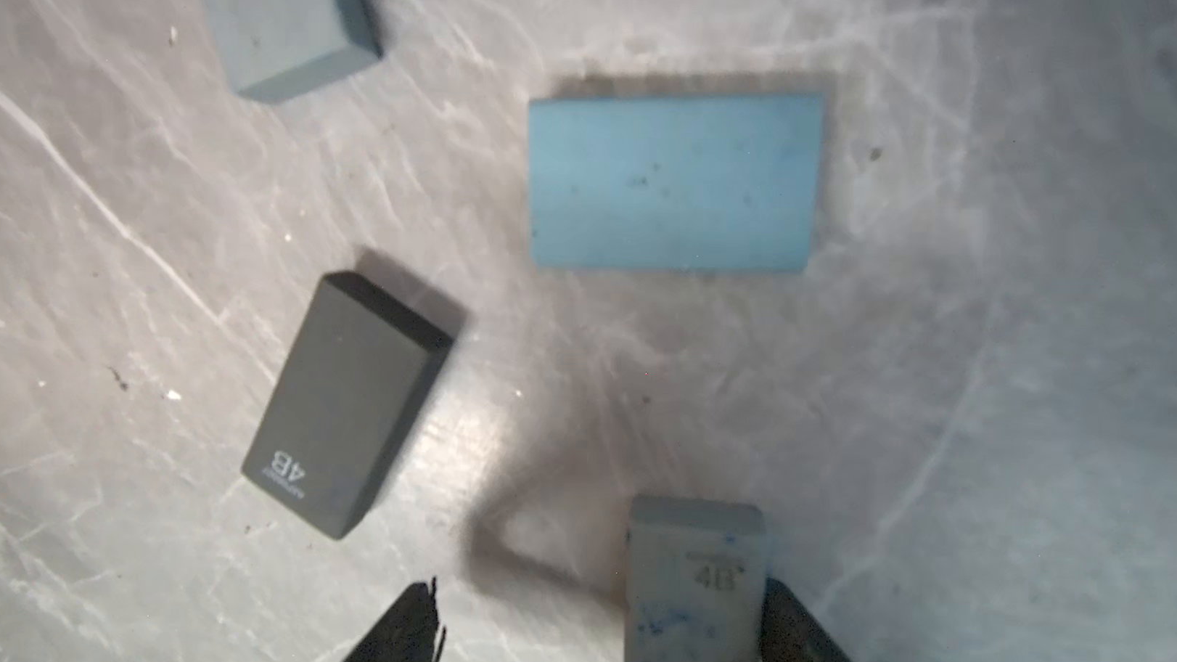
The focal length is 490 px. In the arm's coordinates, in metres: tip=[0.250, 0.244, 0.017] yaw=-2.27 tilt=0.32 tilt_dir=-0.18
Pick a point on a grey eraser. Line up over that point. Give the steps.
Grey eraser: pixel (691, 623)
Spot straight below the gripper: (603, 586)
Gap right in the picture ~ 0.018 m
Gap up in the picture ~ 0.002 m
Picture right, in the arm's axes = (cos(yaw), sin(yaw)) = (cos(-2.27), sin(-2.27)) = (-0.644, -0.765)
Picture up, in the arm's axes = (-sin(yaw), cos(yaw)) = (0.765, -0.644)
Move = gap right * picture right + gap up * picture up = 0.018 * (-0.644, -0.765) + 0.002 * (0.765, -0.644) = (-0.010, -0.015) m
Target = tip + move = (0.250, 0.244) + (-0.010, -0.015) = (0.240, 0.229) m
Length of the move = sqrt((-0.010)**2 + (-0.015)**2) = 0.018 m
Lined up before moving (within 0.02 m)? 0.018 < 0.02, so yes
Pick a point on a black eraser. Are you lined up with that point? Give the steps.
Black eraser: pixel (347, 405)
Spot straight below the gripper: (603, 586)
Gap right in the picture ~ -0.047 m
Gap up in the picture ~ 0.037 m
Picture right, in the arm's axes = (cos(yaw), sin(yaw)) = (cos(-2.27), sin(-2.27)) = (-0.644, -0.765)
Picture up, in the arm's axes = (-sin(yaw), cos(yaw)) = (0.765, -0.644)
Move = gap right * picture right + gap up * picture up = -0.047 * (-0.644, -0.765) + 0.037 * (0.765, -0.644) = (0.059, 0.012) m
Target = tip + move = (0.250, 0.244) + (0.059, 0.012) = (0.309, 0.256) m
Length of the move = sqrt(0.059**2 + 0.012**2) = 0.060 m
Lined up (within 0.02 m)? 0.060 >= 0.02, so no
